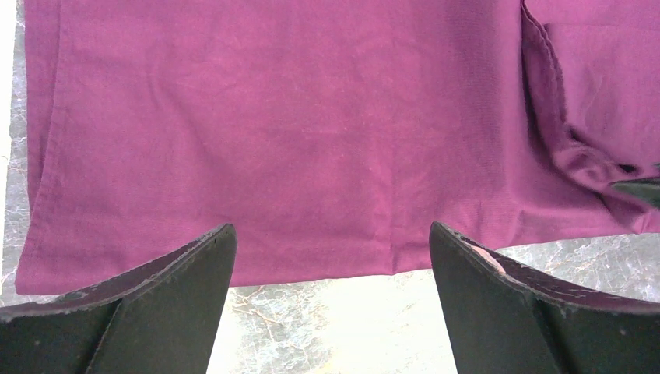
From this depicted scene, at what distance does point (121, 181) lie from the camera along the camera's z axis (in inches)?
10.77

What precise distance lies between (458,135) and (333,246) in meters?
0.17

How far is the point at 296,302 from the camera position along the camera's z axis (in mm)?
312

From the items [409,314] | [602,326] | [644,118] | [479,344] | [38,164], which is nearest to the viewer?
[602,326]

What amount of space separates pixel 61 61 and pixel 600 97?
533mm

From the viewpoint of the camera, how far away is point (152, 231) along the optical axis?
0.28 m

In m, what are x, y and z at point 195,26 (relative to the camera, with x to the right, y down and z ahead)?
(-0.127, -0.146, 0.303)

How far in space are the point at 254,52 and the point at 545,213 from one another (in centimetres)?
31.6

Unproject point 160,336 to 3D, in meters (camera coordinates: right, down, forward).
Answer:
(-0.044, 0.037, 0.084)

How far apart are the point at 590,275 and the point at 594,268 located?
0.01 meters

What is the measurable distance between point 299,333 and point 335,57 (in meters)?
0.27

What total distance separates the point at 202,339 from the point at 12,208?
0.822 ft

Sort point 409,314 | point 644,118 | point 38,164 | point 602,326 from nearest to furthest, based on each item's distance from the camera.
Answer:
point 602,326, point 38,164, point 409,314, point 644,118

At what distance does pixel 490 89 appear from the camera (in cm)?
32.3

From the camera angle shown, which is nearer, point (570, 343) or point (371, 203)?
point (570, 343)

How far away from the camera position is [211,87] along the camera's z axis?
0.991 feet

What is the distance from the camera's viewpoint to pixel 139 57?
287mm

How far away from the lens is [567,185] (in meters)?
0.34

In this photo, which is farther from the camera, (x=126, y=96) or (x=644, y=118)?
(x=644, y=118)

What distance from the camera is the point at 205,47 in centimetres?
30.3

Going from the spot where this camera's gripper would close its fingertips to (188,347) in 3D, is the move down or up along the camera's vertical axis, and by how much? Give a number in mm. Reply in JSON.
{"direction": "down", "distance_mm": 29}

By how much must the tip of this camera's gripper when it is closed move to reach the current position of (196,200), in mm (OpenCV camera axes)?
(-118, -8, 140)

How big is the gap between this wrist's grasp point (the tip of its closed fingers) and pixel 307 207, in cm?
16.8

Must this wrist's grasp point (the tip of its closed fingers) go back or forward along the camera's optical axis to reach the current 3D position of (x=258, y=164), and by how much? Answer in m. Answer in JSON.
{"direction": "forward", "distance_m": 0.158}

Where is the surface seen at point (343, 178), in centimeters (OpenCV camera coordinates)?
(0.8, -1.0, 33.0)

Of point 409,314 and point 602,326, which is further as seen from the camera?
point 409,314

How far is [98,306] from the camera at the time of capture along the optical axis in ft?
0.21
